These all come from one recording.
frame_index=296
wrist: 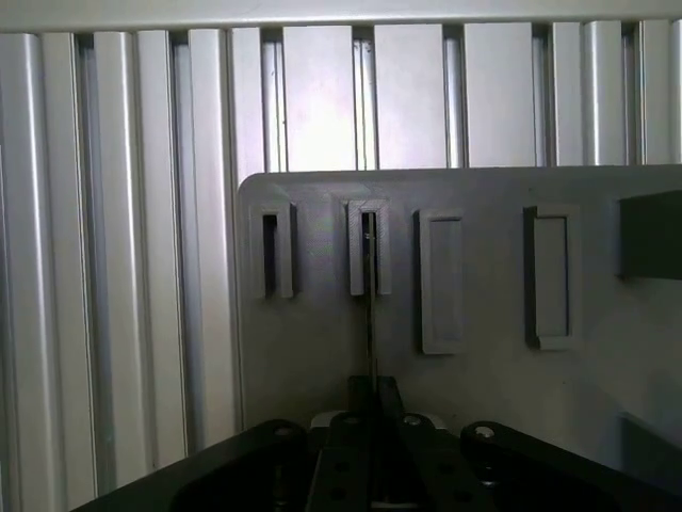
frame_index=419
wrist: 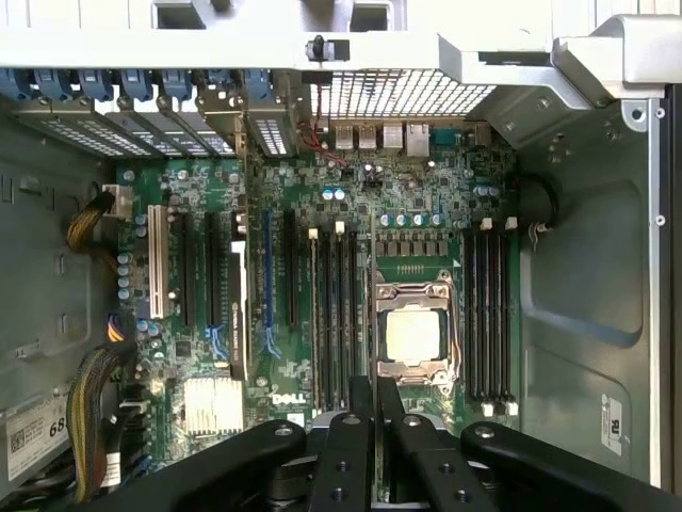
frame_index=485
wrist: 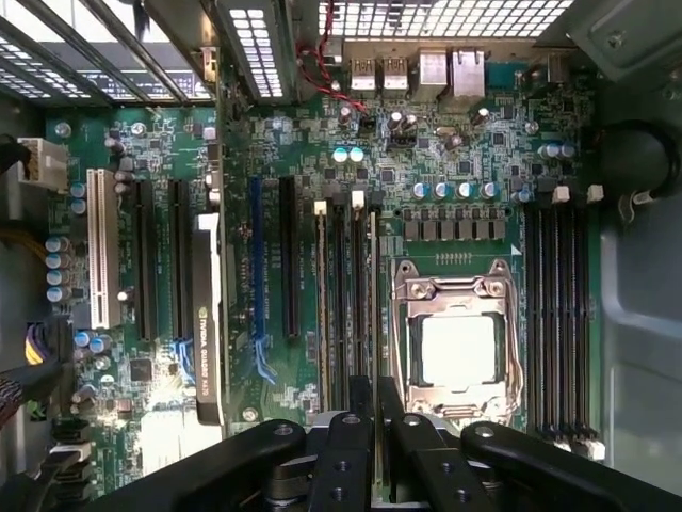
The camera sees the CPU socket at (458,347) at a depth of 241mm.
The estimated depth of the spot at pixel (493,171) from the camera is 248mm.
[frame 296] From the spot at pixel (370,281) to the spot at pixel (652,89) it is 158mm.
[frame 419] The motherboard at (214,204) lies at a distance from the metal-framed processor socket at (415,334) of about 189mm.
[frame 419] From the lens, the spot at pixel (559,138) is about 258mm away.
